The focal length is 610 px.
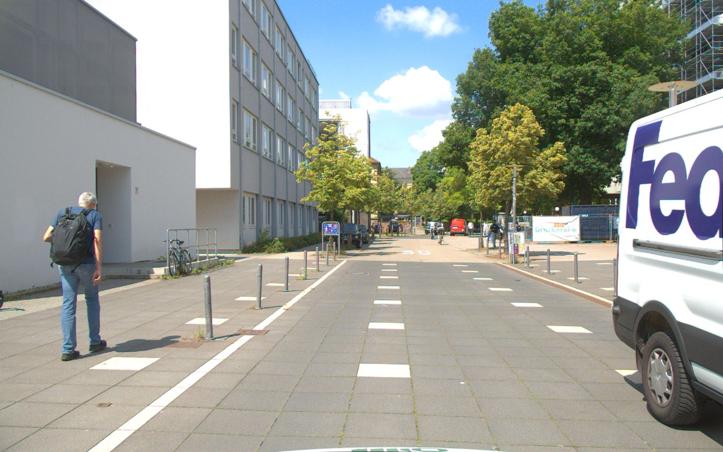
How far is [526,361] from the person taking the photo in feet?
23.5

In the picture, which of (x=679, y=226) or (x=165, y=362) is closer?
(x=679, y=226)

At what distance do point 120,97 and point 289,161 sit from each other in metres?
25.6

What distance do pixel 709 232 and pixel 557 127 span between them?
4559 centimetres

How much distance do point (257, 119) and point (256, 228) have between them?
6.11 meters

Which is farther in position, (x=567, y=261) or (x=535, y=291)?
(x=567, y=261)

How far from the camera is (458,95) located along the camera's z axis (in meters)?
57.9

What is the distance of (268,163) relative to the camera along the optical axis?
126 feet

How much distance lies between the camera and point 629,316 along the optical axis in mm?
5630

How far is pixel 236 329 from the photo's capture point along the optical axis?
29.7 feet

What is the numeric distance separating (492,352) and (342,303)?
501cm

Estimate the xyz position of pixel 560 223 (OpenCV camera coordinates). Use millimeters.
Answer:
(13888, 83, 43756)

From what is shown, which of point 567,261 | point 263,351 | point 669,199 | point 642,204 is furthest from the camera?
point 567,261

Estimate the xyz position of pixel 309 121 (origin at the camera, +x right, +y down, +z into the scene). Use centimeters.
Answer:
(-561, -926, 5856)

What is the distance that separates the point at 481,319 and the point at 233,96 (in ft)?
74.8

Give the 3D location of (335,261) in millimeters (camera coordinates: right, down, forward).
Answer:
(-1336, 1579, 25542)

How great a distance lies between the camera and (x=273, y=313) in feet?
35.0

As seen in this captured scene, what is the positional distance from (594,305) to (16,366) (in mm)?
10310

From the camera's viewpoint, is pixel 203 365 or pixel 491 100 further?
pixel 491 100

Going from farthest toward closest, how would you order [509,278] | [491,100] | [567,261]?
[491,100]
[567,261]
[509,278]

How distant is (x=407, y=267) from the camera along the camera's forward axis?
2315 centimetres

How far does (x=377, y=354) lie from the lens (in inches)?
297

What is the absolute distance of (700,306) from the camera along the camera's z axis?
4406 millimetres
